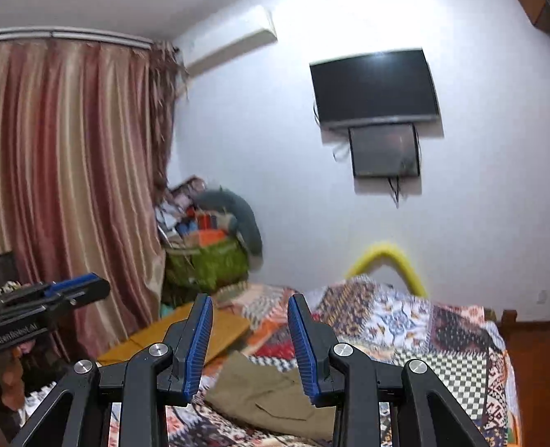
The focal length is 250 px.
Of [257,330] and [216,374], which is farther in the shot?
[257,330]

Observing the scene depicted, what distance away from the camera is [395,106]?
1203 millimetres

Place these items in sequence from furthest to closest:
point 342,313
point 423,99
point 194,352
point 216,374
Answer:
1. point 423,99
2. point 342,313
3. point 216,374
4. point 194,352

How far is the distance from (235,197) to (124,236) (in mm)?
837

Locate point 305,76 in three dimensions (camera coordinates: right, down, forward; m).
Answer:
(0.226, -0.975, 1.483)

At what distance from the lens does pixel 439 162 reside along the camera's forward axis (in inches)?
47.55

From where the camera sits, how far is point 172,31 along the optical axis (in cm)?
171.0

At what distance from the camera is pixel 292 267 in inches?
71.27

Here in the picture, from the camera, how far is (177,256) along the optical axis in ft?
5.551

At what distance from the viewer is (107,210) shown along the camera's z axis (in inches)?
57.89

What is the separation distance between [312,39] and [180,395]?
6.182ft

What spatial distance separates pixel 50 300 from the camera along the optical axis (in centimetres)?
12.3

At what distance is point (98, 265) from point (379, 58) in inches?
84.75

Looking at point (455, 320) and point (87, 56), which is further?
point (87, 56)

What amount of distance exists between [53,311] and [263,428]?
41.6 cm

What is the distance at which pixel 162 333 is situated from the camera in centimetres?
81.4

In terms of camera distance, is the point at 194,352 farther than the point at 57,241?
No

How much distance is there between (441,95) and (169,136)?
212.9 cm

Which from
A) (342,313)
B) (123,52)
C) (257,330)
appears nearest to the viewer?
(342,313)

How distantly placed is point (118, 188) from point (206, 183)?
0.725 meters

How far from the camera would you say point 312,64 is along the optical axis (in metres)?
1.369

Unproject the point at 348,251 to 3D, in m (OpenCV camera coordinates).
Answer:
(0.474, 0.172, 1.590)

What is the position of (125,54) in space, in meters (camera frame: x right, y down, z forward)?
(-1.244, -1.530, 1.586)
